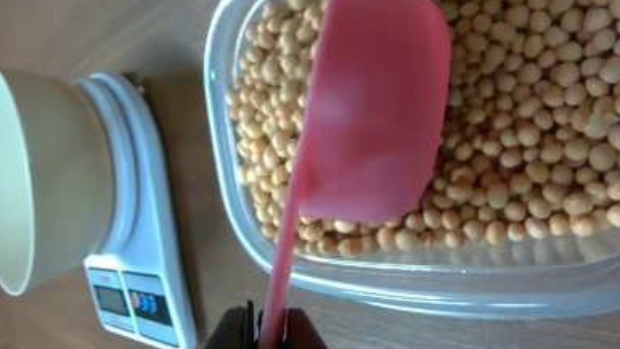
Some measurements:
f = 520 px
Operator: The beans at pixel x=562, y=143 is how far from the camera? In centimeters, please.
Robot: 15.1 centimeters from the camera.
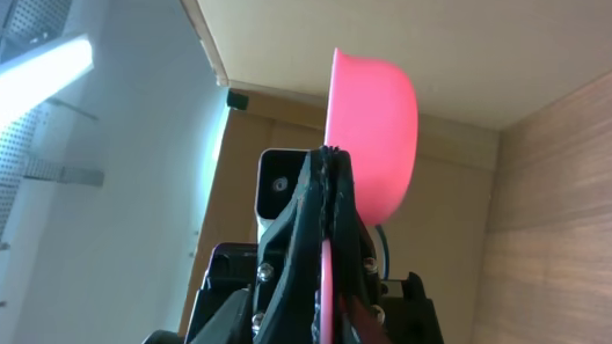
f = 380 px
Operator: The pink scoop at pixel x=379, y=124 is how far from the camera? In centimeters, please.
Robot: 14.3 centimeters from the camera.
